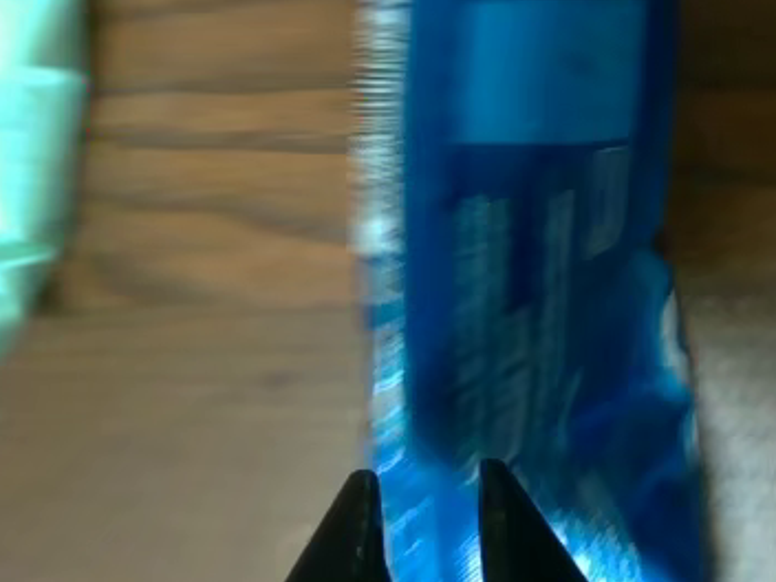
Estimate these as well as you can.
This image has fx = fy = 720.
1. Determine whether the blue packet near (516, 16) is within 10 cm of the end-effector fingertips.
yes
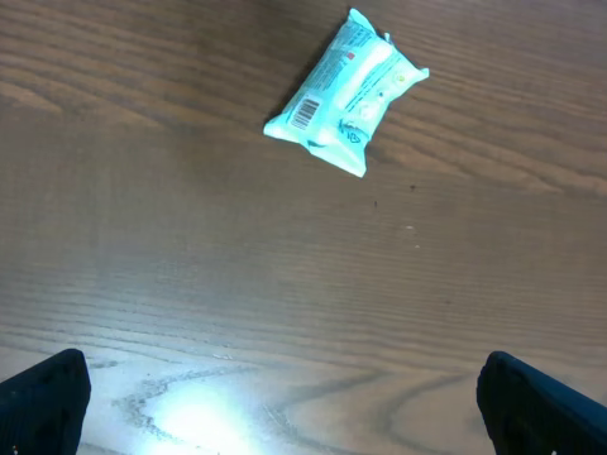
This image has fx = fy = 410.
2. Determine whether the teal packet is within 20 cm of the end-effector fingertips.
no
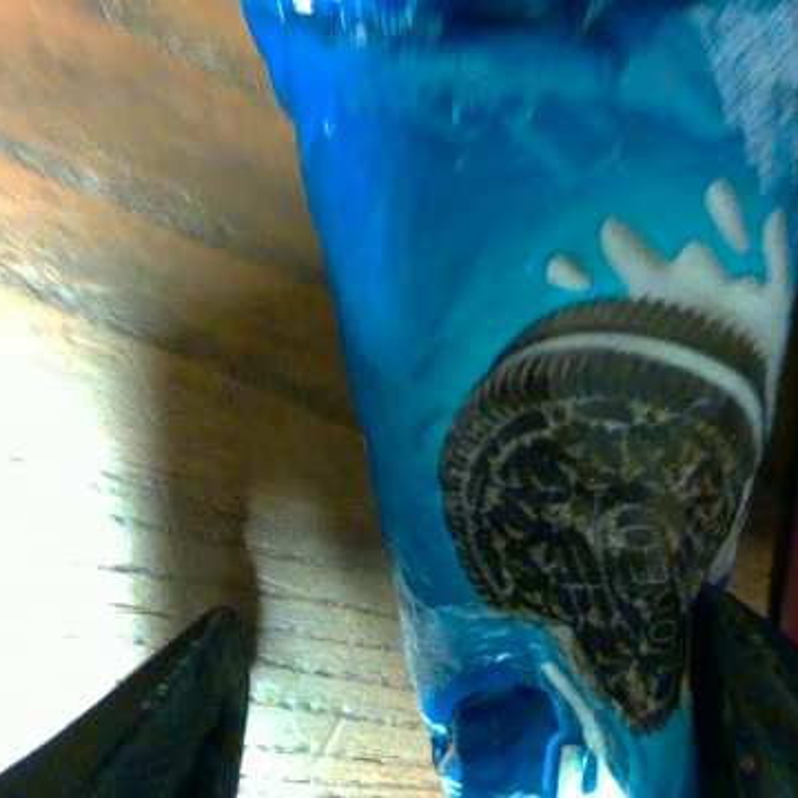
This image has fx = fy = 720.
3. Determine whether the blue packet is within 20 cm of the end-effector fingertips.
yes
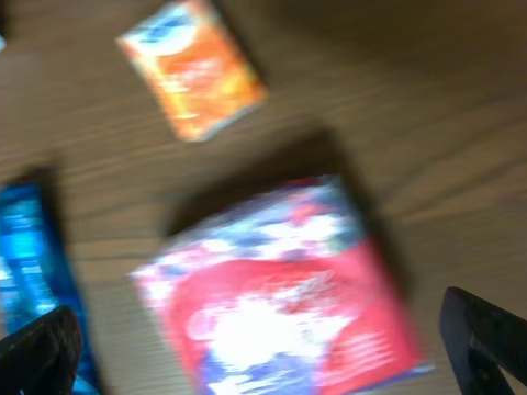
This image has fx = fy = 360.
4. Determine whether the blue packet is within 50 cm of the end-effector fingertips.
yes
